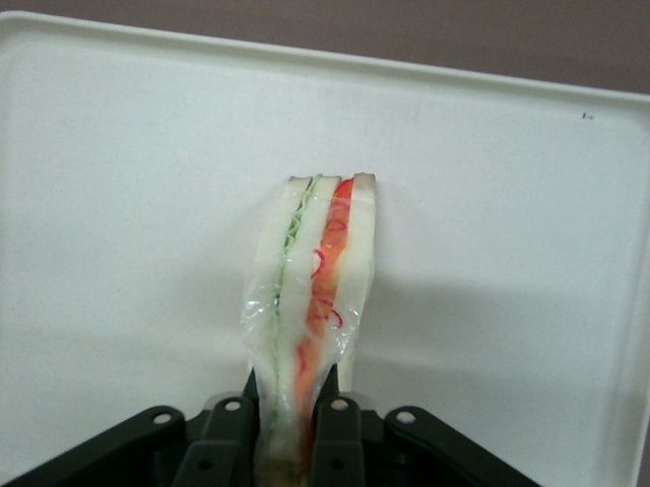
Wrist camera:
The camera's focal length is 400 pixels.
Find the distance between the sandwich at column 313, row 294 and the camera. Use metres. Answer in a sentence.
It's 0.143 metres away.
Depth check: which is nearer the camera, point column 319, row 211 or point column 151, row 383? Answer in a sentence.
That would be point column 319, row 211.
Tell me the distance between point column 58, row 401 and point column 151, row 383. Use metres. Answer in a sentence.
It's about 0.053 metres.
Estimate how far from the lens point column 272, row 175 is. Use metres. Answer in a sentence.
That's 0.209 metres.
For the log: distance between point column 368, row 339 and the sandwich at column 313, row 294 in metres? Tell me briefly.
Somewhere around 0.084 metres.
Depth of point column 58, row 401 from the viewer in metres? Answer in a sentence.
I'd estimate 0.216 metres.
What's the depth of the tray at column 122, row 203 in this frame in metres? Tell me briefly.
0.209 metres.
